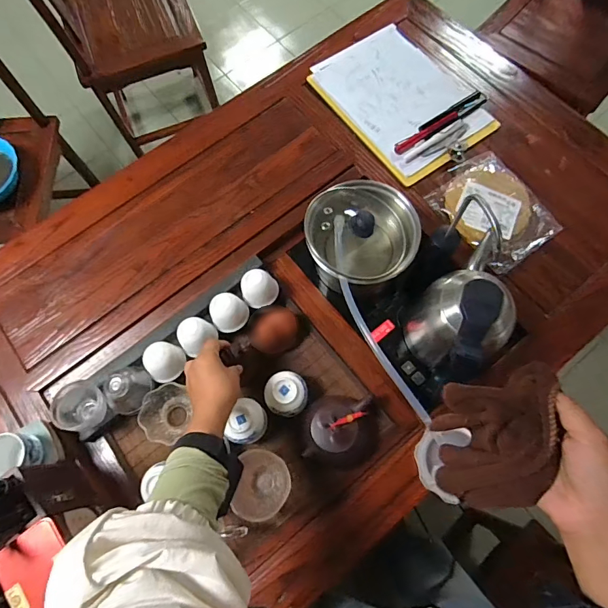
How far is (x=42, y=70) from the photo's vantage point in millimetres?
1725

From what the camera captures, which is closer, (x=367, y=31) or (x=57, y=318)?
(x=57, y=318)

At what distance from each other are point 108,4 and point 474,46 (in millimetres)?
1234

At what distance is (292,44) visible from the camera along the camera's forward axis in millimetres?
1974

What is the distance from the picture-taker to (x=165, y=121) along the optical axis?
70.92 inches

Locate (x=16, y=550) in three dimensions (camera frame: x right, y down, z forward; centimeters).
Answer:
(-32.9, 28.1, 47.7)

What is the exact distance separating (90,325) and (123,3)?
4.164 ft

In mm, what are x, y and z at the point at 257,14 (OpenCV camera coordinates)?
(-231, -1433, 2062)

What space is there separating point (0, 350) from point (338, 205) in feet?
2.00

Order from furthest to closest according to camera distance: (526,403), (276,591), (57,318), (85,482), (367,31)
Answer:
1. (367,31)
2. (57,318)
3. (85,482)
4. (276,591)
5. (526,403)

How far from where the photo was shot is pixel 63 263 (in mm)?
744

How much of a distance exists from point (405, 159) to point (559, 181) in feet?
0.96

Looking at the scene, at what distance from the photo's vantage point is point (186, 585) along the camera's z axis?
0.32 meters

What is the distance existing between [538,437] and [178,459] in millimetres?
339

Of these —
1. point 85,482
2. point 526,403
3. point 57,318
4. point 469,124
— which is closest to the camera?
point 526,403

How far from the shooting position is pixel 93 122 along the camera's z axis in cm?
187.1

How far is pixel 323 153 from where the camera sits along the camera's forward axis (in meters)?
0.79

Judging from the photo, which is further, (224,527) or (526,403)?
(224,527)

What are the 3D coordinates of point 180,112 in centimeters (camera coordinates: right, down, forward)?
(-53.1, -82.7, 179.8)

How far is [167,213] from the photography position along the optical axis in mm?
771

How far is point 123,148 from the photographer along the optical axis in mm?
1864

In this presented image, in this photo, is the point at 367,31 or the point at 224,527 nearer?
the point at 224,527

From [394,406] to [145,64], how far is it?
4.505 ft
